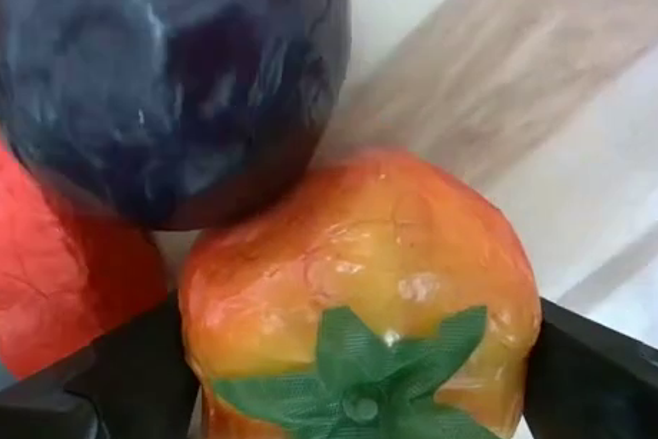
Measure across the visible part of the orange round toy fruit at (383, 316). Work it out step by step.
Actual size ≈ 6.2 cm
Endpoints: (182, 316), (541, 316)
Size in the image = 541 - 182 = 359 px
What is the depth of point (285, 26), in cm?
6.4
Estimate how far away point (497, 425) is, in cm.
8.2
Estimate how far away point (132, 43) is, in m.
0.058
